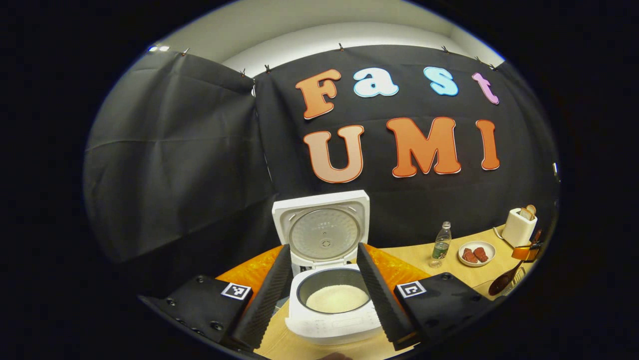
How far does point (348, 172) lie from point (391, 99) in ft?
1.564

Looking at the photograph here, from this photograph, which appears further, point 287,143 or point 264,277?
point 287,143

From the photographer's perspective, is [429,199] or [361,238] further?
[429,199]

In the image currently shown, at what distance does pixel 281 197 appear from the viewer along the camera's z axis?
1.023 meters

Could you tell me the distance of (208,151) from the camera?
1.887ft

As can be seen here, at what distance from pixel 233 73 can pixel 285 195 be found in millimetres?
1088

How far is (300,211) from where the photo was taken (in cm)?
36.7

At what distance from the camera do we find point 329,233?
0.399m

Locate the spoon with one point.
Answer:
(500, 285)

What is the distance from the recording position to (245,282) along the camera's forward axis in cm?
7.5

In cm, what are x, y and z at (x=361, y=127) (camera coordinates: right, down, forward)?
(19.7, -30.2, 71.0)

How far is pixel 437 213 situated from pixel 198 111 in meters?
1.274

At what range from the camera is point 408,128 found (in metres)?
0.607

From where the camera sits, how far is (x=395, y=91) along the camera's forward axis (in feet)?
1.959

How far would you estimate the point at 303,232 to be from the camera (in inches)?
15.41

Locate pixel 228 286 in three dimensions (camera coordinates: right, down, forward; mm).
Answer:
(-53, 68, 61)

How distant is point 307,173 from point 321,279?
0.645 meters

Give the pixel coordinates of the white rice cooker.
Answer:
[334,320]

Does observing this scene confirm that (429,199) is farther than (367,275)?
Yes
